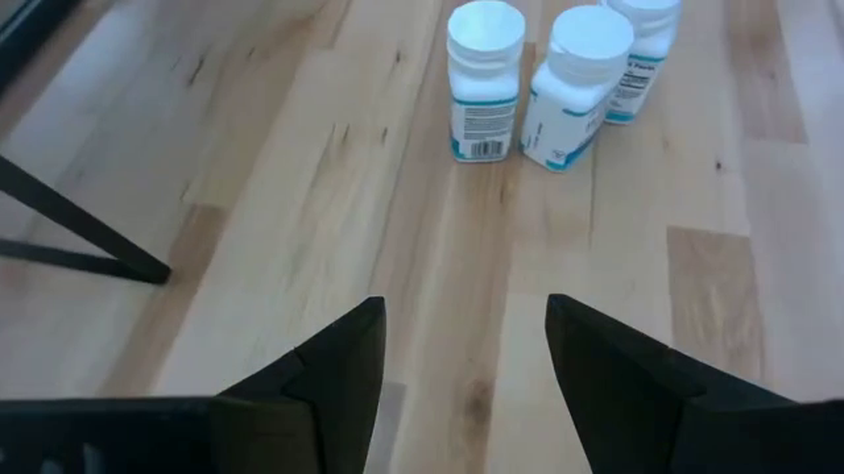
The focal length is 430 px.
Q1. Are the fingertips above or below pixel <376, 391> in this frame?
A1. above

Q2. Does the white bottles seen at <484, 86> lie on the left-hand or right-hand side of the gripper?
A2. right

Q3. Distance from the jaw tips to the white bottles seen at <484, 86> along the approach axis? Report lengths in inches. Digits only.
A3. 5.5

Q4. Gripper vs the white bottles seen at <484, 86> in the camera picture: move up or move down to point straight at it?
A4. up

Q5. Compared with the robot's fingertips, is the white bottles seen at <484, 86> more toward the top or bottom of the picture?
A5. top

